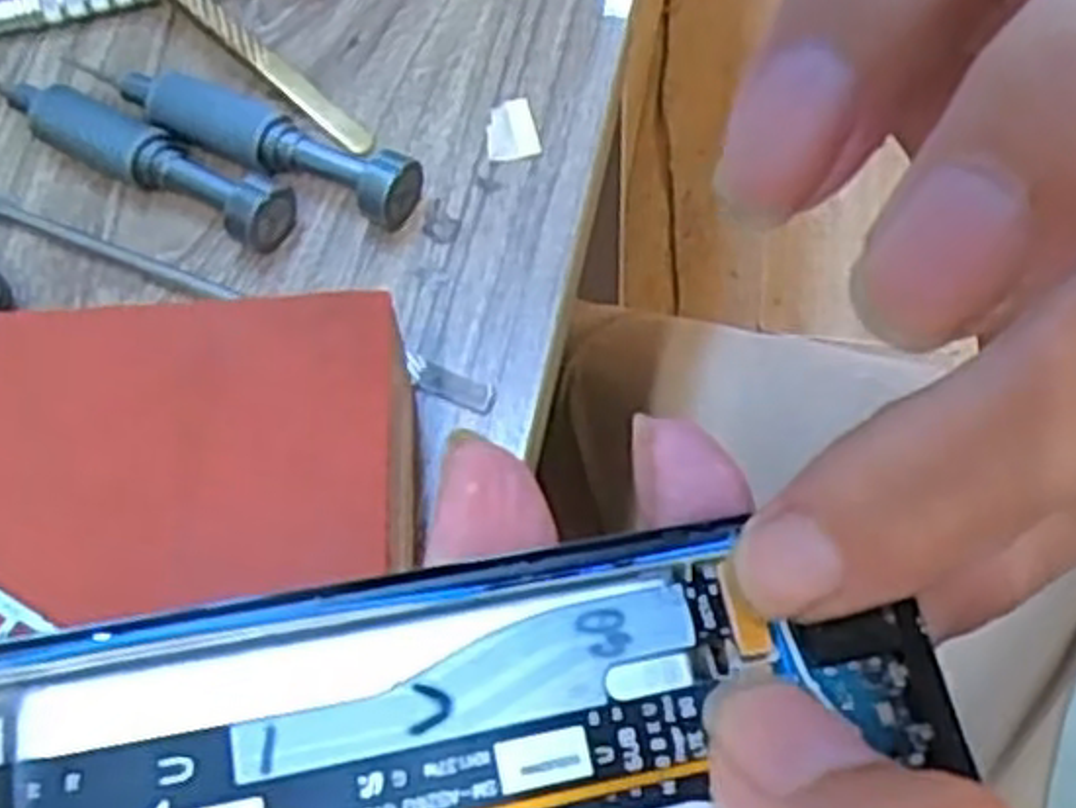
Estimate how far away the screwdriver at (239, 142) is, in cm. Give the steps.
Opposite edges: (93, 71), (413, 213)
True span across the line of sight ≈ 9.0 cm
Span in pixels = √((413 - 93)² + (213 - 71)²) = 350 px
Focal length ≈ 1220 px
Depth = focal length × true span / span in pixels = 1220 × 9.0 / 350 = 31.4 cm
